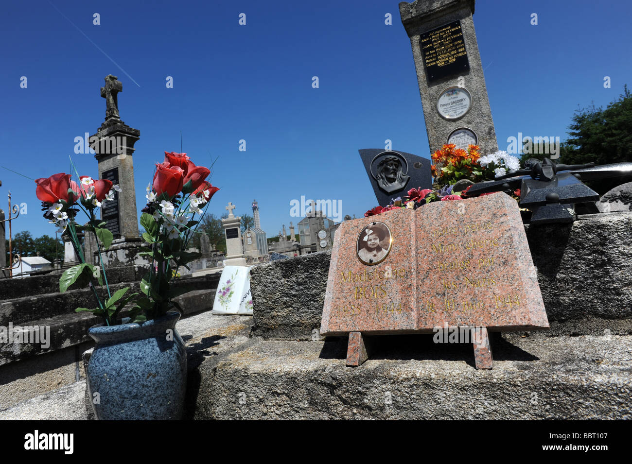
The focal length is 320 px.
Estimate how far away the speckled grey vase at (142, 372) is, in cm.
55.0
